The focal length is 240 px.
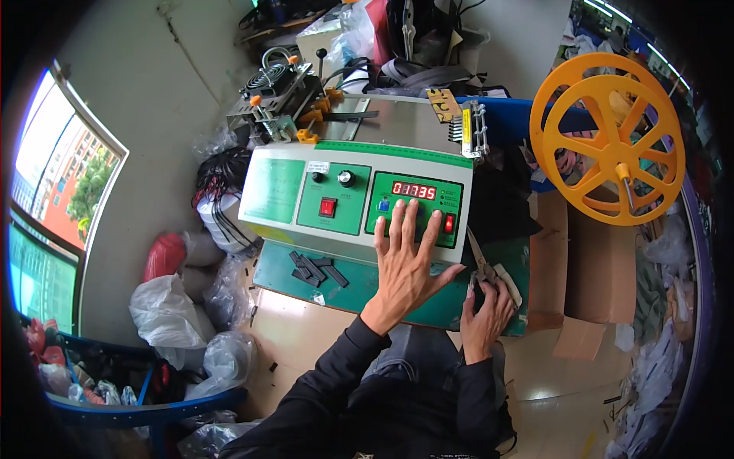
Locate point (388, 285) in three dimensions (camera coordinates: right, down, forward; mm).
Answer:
(26, 71, 328)

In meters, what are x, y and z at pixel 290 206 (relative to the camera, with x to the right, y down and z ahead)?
(-0.135, -0.050, 0.381)

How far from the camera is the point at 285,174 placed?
0.383 m

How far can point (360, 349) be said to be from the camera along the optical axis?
12.36 inches

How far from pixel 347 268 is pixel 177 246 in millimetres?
1077

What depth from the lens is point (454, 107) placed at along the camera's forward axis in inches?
14.84

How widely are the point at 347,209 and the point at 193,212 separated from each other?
1156 mm

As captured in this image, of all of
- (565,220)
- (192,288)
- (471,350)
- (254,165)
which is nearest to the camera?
(471,350)

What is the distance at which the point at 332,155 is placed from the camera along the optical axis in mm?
368

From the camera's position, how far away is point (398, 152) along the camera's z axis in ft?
1.147

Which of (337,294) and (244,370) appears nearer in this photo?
(337,294)

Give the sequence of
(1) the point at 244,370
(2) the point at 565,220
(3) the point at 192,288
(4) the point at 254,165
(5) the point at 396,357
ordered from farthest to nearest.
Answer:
(3) the point at 192,288
(1) the point at 244,370
(2) the point at 565,220
(5) the point at 396,357
(4) the point at 254,165

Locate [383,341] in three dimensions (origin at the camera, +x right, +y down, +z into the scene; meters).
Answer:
(0.020, 0.155, 0.321)

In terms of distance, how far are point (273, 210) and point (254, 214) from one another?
0.044 m

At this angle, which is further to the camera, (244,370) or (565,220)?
(244,370)

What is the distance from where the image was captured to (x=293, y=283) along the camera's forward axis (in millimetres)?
473

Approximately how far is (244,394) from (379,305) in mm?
1214

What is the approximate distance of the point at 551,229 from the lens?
25.18 inches

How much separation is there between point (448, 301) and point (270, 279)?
1.230ft

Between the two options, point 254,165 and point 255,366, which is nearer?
point 254,165

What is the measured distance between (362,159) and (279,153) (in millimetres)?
159

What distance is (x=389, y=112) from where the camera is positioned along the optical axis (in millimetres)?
623

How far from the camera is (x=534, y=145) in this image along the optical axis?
363mm
